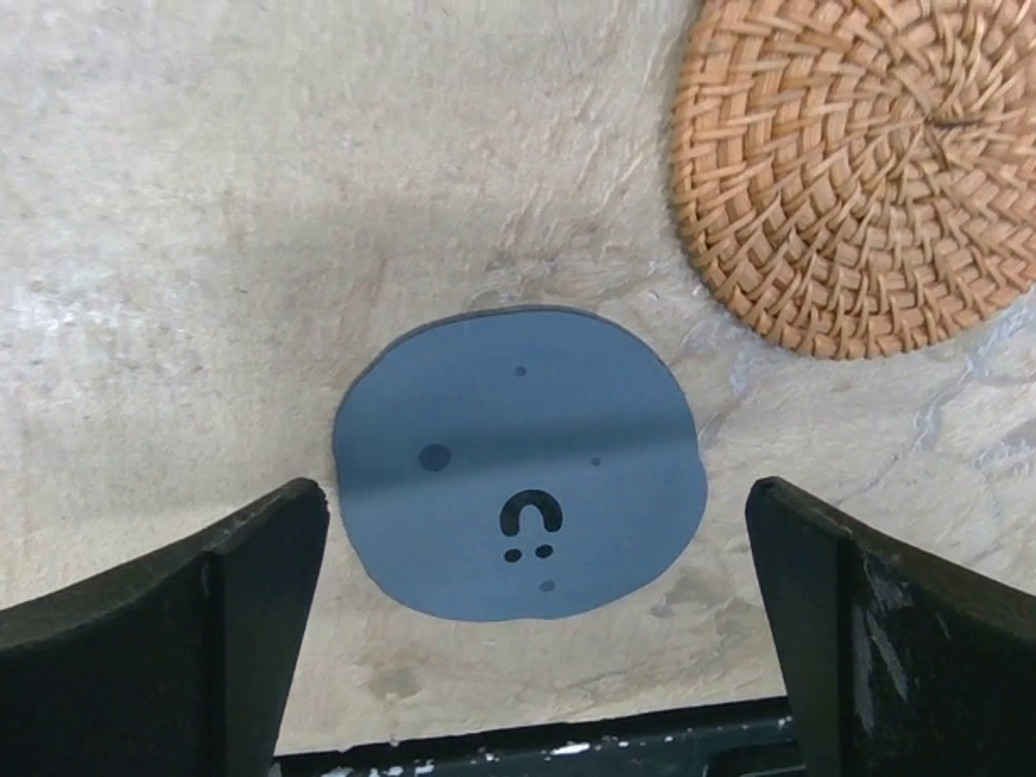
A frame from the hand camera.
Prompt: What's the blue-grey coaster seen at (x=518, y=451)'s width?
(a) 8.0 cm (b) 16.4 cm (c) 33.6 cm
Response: a

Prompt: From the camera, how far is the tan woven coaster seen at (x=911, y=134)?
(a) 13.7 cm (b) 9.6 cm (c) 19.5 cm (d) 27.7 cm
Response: a

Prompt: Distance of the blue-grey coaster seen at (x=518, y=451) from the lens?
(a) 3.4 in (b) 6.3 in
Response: b

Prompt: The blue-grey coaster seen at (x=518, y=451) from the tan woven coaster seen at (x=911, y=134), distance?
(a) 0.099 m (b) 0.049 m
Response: a

